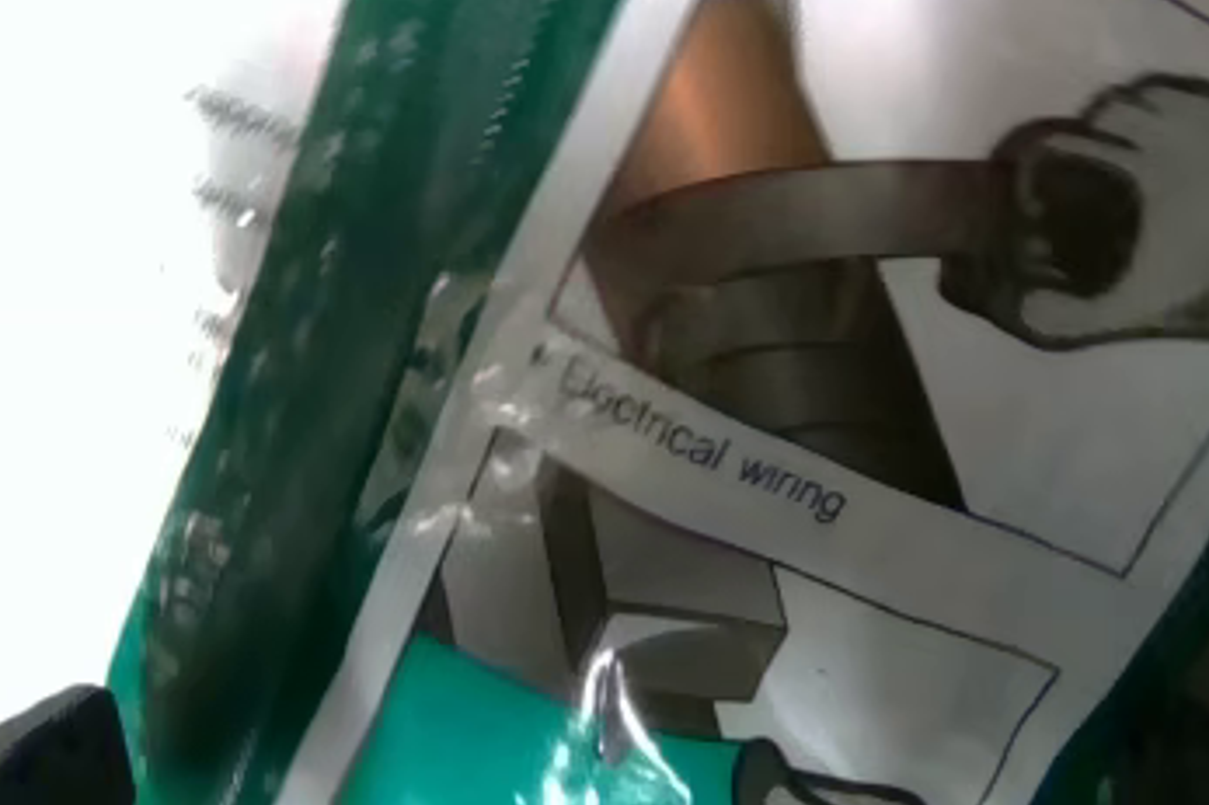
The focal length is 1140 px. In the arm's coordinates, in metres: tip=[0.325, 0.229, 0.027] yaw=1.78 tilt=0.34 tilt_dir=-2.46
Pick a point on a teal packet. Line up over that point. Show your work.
Teal packet: at (959, 92)
Going straight down, the gripper lands at: (614, 721)
Gap right in the image: about 0.027 m
Gap up in the image: about 0.055 m
Image right, in the arm's axes = (cos(yaw), sin(yaw)) = (cos(1.78), sin(1.78)) = (-0.208, 0.978)
Image up, in the arm's axes = (-sin(yaw), cos(yaw)) = (-0.978, -0.208)
Move = gap right * image right + gap up * image up = 0.027 * (-0.208, 0.978) + 0.055 * (-0.978, -0.208) = (-0.059, 0.015) m
Target = tip + move = (0.325, 0.229) + (-0.059, 0.015) = (0.266, 0.244) m
Distance to move = sqrt((-0.059)^2 + 0.015^2) = 0.061 m
Lined up to begin with (within 0.02 m)? 0.061 >= 0.02, so no
